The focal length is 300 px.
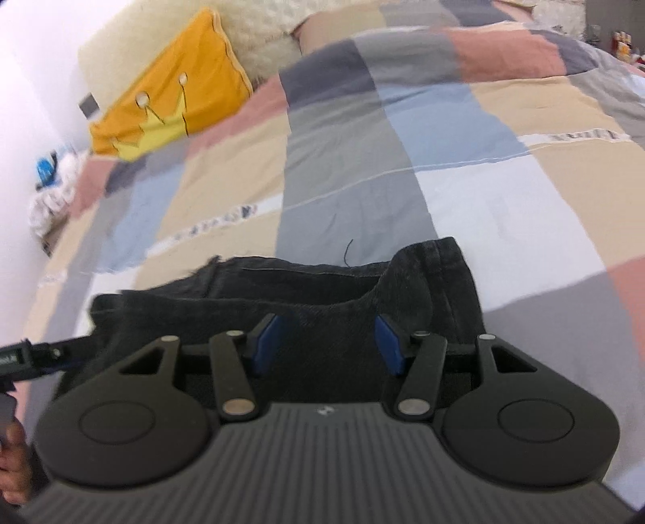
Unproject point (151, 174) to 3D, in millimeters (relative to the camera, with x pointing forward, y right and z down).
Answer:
(578, -411, -174)

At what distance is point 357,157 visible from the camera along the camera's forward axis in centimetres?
37.6

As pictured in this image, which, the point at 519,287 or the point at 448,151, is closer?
the point at 519,287

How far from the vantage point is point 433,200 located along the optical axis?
29.3 centimetres

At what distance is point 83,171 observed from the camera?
0.651 meters

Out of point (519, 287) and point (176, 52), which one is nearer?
point (519, 287)

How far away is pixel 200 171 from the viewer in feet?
1.669

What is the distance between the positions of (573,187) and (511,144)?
4.14 inches

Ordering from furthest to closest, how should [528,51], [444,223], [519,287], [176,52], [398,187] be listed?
[176,52] > [528,51] > [398,187] > [444,223] > [519,287]

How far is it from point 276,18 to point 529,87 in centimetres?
67.5

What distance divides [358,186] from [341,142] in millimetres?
110

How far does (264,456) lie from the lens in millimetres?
42

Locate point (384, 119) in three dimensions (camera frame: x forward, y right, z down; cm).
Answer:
(41.9, 8.2, -20.1)

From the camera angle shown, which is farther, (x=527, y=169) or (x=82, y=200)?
(x=82, y=200)

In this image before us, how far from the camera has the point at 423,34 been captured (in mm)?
435

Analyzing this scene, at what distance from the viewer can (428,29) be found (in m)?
0.443

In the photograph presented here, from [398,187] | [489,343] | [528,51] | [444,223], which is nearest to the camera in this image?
[489,343]

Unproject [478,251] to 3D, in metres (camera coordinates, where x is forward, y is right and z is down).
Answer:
(0.241, 0.131, 0.001)

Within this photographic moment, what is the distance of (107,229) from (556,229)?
76.6cm

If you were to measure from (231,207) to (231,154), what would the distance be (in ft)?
0.522

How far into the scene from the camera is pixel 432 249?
214 millimetres

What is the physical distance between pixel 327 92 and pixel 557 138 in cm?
40.1

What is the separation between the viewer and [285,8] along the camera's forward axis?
0.619m
